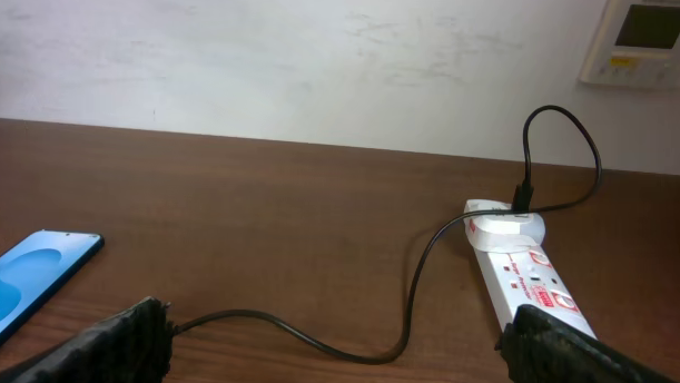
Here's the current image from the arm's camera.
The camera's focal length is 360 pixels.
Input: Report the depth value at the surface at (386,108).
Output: Close to 596 mm.
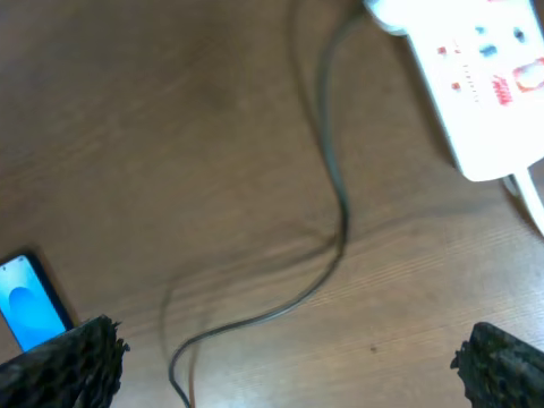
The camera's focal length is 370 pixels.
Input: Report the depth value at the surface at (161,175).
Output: Close to 315 mm.
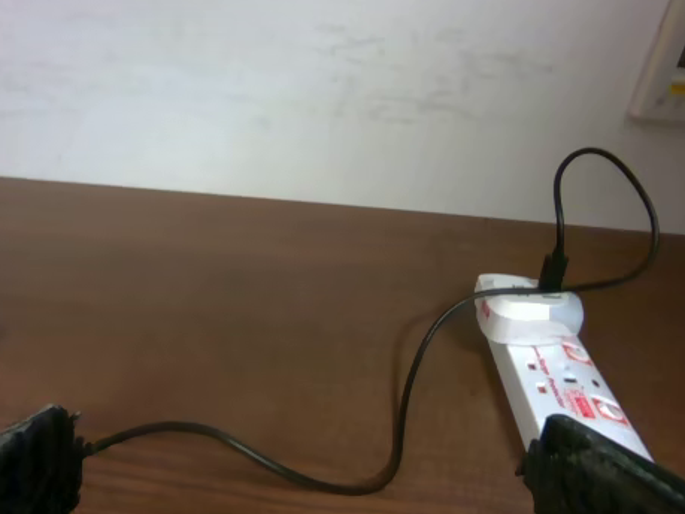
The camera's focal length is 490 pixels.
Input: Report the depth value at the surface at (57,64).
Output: Close to 547 mm.
